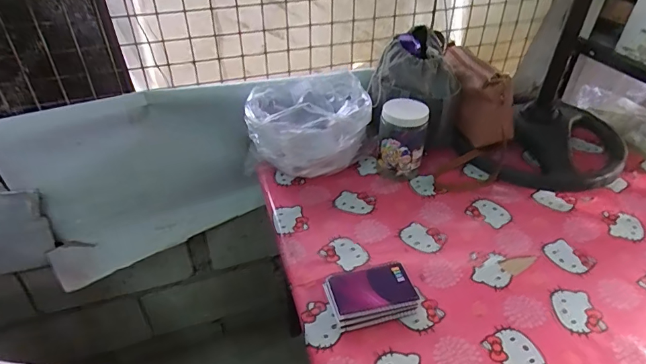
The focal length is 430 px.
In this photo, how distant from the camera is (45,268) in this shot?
101.1 cm

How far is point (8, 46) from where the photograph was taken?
2.633ft

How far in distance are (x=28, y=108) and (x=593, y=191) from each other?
118.7 centimetres

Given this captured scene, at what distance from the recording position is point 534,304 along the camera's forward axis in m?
0.690

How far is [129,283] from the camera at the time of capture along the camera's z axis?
1.155 meters

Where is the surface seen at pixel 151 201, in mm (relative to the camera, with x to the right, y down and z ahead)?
(-430, 48, 1076)

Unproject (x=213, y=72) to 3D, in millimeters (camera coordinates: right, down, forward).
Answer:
(-259, -258, 1014)

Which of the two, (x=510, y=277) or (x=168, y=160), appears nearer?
(x=510, y=277)

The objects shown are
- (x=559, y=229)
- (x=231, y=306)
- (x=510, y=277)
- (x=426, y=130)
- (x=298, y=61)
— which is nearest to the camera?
(x=510, y=277)

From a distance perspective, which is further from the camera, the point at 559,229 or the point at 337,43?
the point at 337,43

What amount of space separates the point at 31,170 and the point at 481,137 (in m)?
1.004

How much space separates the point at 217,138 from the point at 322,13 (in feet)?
1.296

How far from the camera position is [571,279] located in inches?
28.80

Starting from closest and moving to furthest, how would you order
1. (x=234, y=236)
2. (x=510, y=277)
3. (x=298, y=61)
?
(x=510, y=277), (x=298, y=61), (x=234, y=236)

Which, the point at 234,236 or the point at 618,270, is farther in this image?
the point at 234,236

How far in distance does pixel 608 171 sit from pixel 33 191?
4.068 ft

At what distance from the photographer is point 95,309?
1.177 meters

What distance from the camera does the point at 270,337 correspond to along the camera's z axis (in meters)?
1.421

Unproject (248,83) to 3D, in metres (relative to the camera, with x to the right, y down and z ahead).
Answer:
(-0.172, -0.228, 0.994)

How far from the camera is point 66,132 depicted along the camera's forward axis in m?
0.919

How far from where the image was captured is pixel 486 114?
0.964 m

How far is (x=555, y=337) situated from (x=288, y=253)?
0.447m

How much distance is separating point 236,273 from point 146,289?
0.251 meters
